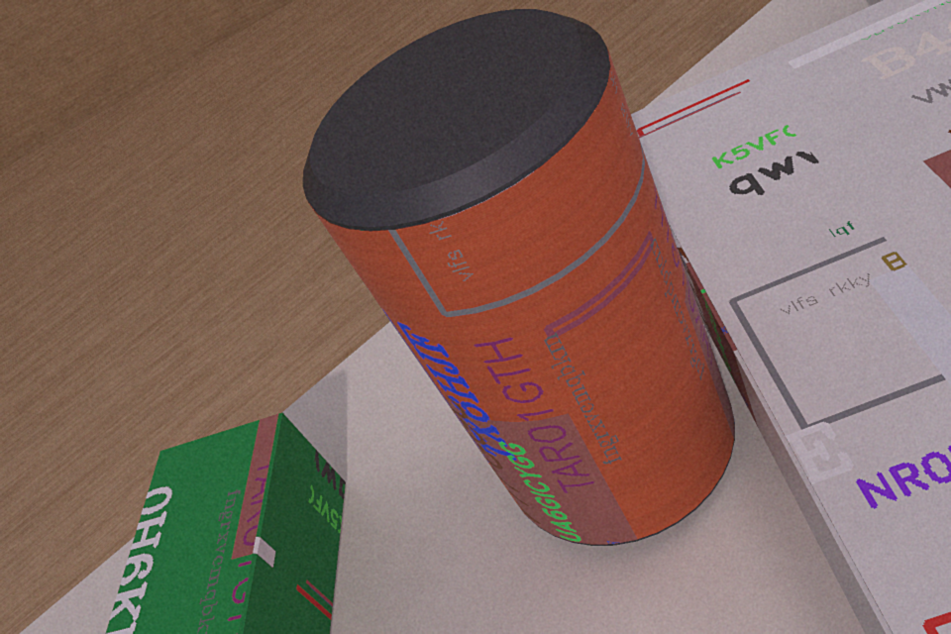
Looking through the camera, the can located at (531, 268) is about 16.0 cm away.
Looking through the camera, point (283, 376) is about 173.1 cm away.
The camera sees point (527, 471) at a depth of 20.7 cm.
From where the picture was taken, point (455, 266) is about 15.8 cm away.
